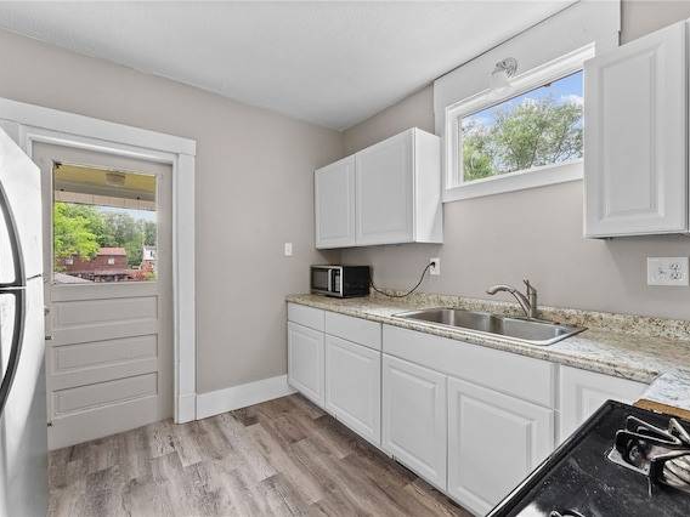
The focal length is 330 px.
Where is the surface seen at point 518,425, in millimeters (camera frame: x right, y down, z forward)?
(685, 661, 1312)

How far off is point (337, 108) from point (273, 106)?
53cm

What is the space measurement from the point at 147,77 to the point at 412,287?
94.6 inches

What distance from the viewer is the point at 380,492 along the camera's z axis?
1707 millimetres

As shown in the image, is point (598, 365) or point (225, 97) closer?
point (598, 365)

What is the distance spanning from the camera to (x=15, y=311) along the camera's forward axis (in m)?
1.10

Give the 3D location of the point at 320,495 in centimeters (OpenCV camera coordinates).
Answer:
(-13, 120, 169)

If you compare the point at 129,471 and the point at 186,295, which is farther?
the point at 186,295

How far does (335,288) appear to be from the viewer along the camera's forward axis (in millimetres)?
2739

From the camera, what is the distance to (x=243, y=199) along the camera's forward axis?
8.95 ft

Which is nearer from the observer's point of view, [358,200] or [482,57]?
[482,57]

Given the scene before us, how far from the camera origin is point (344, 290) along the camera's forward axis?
2.69 meters

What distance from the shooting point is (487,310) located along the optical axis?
2.04 meters

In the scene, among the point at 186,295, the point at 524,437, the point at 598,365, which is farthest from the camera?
the point at 186,295

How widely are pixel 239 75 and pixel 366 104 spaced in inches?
39.5

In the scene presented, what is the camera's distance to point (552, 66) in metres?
1.82

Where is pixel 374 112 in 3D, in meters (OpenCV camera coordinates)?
(0.26, -1.27, 2.88)

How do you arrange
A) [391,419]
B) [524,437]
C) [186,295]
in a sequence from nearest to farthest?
[524,437] < [391,419] < [186,295]

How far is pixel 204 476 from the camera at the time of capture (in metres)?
1.84

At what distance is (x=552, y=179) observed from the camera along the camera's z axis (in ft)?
5.78

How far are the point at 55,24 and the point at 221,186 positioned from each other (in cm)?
123

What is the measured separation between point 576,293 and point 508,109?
1.18 meters

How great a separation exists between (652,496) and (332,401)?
2.02 metres
